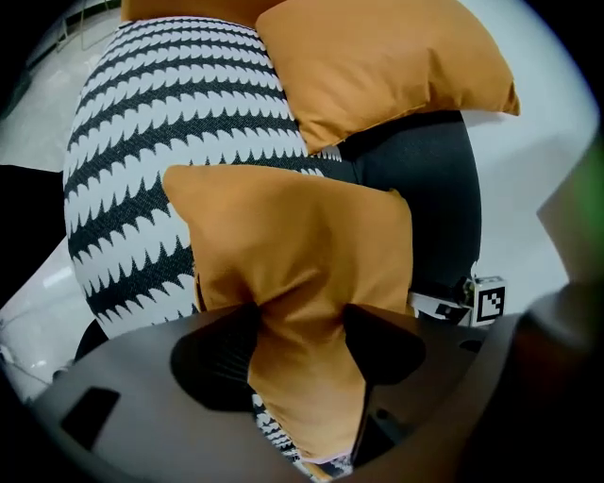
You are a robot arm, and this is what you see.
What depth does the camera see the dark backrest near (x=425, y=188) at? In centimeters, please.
Estimated at 24.8 centimeters.
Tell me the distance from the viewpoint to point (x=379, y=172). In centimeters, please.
I'd estimate 30.5 centimeters.
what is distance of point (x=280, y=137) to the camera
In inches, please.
Approximately 6.6 inches.
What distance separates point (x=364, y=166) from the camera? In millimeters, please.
324 millimeters from the camera.
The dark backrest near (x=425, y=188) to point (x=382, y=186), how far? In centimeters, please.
Estimated: 10.1 centimeters.
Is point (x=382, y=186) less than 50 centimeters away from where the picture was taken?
Yes.
